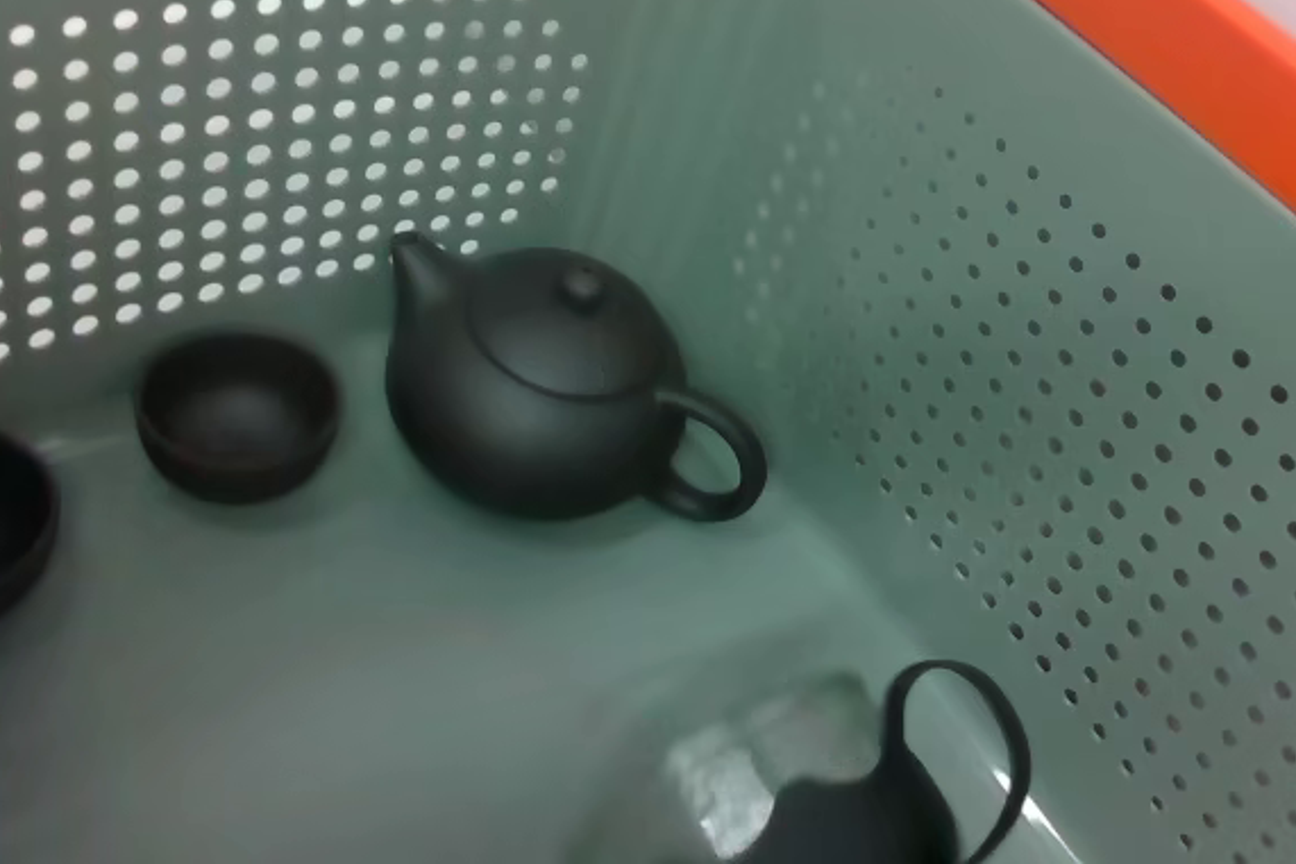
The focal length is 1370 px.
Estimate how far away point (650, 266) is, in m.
0.424
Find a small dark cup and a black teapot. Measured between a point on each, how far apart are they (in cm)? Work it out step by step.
Small dark cup: pixel (241, 418), depth ≈ 34.2 cm
Black teapot: pixel (545, 375), depth ≈ 35.2 cm
Gap in the image plane ≈ 7.4 cm
Depth gap = 35.2 − 34.2 = 1.0 cm
Total distance = √(gap in the image plane² + depth gap²) = √(7.4² + 1.0²) = 7.5 cm
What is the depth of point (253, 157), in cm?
33.2
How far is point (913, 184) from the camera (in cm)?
34.6
